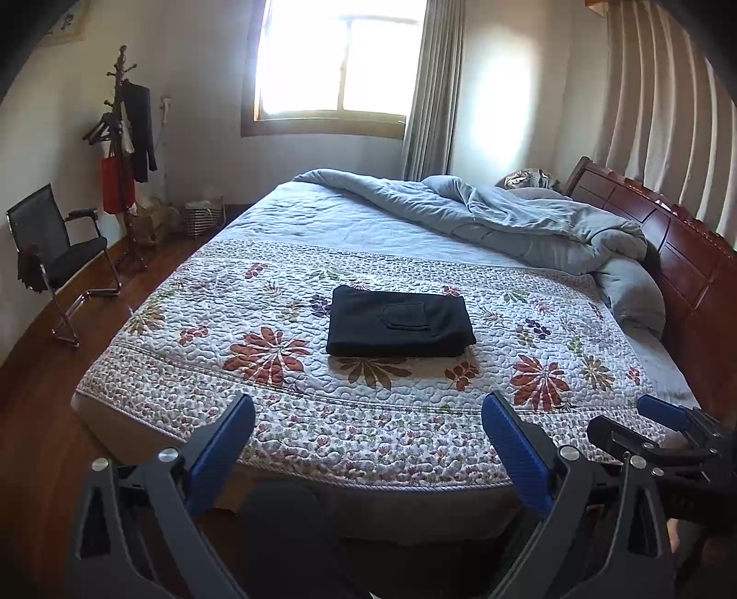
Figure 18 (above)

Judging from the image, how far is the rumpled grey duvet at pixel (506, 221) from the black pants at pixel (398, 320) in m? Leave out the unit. 0.825
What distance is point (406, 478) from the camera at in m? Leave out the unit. 0.398
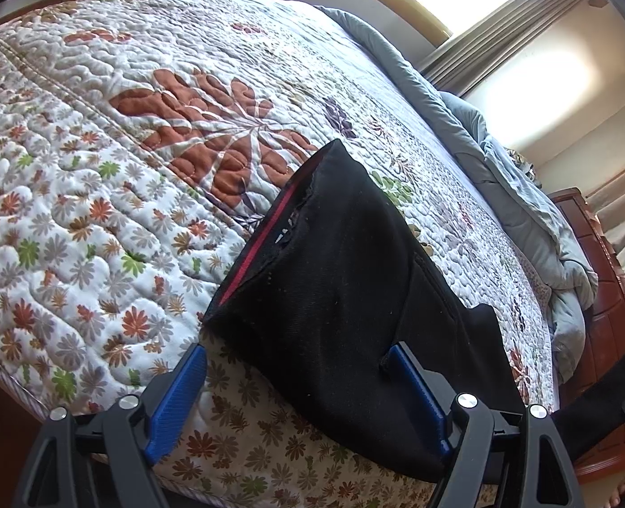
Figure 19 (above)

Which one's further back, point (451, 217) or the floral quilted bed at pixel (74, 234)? point (451, 217)
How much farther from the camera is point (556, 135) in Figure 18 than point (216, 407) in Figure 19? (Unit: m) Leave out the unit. 1.618
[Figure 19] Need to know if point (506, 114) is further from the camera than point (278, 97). yes
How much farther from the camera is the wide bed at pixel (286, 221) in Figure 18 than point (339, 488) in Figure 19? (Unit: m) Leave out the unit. 1.074
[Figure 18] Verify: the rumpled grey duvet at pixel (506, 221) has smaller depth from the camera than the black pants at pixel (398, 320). no
